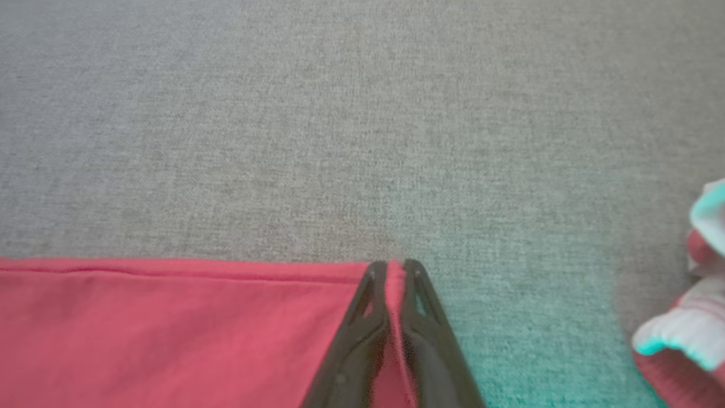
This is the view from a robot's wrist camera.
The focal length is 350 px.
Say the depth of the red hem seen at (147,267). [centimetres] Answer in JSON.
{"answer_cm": 10.8}
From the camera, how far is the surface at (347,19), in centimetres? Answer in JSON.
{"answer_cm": 16.1}
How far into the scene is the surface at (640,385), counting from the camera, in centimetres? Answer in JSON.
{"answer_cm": 8.0}
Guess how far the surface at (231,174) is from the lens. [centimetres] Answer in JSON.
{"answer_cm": 12.2}
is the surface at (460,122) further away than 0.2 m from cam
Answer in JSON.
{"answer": false}
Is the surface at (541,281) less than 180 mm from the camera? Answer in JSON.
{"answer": true}
